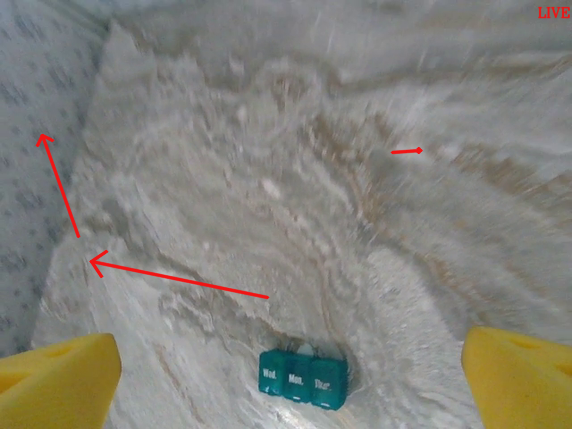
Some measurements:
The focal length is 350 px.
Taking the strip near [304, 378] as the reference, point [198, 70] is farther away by 17.1 cm.
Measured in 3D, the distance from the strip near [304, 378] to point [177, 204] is 28.1 cm.
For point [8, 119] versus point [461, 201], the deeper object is point [8, 119].
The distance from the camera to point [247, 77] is 44.2 cm.
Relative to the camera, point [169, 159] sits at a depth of 49.8 cm.
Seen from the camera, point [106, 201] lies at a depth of 56.2 cm.
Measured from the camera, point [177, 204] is 47.6 cm away.
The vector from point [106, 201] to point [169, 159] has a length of 15.1 cm.
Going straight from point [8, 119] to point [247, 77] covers 45.1 cm.
